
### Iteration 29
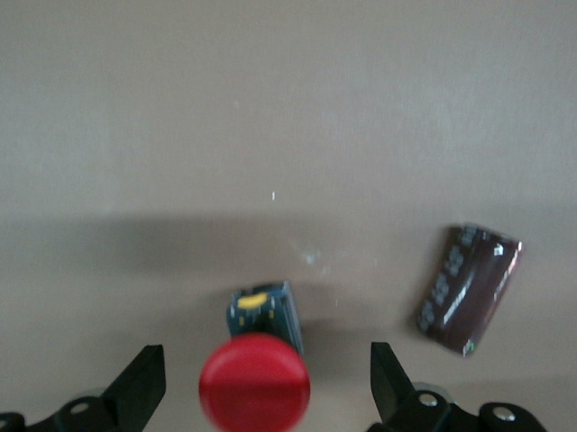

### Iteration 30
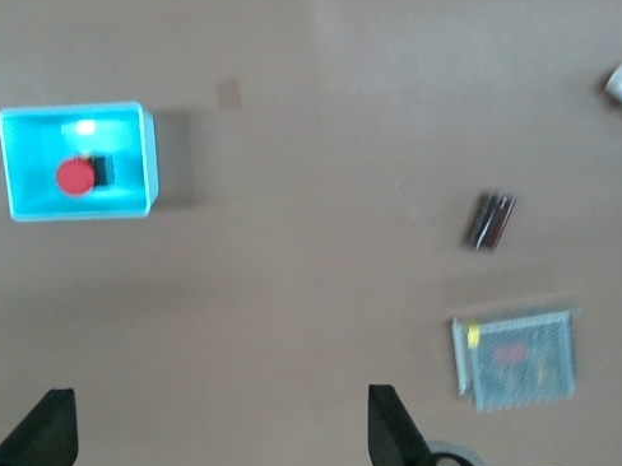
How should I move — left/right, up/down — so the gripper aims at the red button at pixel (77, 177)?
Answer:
168 millimetres to the left; 67 millimetres up
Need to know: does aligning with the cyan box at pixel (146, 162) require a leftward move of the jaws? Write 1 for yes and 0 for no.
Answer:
1
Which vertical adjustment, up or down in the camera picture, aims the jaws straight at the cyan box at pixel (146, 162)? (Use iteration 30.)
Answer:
up
